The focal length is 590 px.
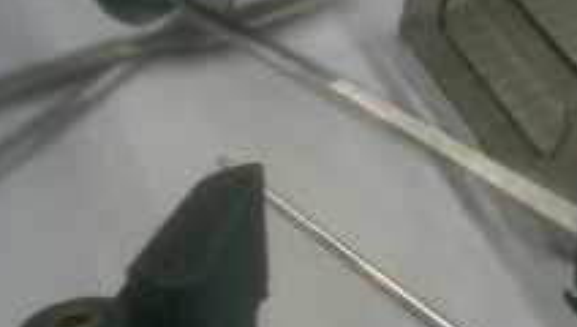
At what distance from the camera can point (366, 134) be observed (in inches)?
10.49

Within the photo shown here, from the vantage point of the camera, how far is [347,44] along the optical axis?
29.7cm

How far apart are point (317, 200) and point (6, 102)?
14.1cm

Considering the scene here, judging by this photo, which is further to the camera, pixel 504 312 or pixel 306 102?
pixel 306 102

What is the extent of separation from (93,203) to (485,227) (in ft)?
0.522

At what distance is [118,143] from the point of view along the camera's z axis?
0.262 metres

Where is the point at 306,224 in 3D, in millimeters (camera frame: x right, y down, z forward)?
(8, 25, 239)

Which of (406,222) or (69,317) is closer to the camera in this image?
(69,317)

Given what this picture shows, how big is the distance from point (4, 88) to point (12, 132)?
0.067ft

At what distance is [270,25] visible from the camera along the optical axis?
0.303 meters

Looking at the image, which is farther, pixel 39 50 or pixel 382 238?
pixel 39 50

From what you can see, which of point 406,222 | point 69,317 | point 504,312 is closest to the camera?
point 69,317

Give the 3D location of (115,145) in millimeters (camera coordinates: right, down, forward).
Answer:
(-71, -7, 261)

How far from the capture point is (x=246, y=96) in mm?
277

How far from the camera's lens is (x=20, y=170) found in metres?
0.254

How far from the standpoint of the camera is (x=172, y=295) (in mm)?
69

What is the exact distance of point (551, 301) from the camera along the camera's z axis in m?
0.223

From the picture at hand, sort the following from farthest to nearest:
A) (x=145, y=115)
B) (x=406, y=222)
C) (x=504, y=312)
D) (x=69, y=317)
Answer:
(x=145, y=115), (x=406, y=222), (x=504, y=312), (x=69, y=317)

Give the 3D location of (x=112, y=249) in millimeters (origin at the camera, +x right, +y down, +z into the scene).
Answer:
(-65, 32, 234)

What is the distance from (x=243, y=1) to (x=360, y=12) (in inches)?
2.40

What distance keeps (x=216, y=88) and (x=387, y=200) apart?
95 mm

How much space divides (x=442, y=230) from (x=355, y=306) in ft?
0.164

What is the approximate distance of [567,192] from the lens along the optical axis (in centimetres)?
21.4
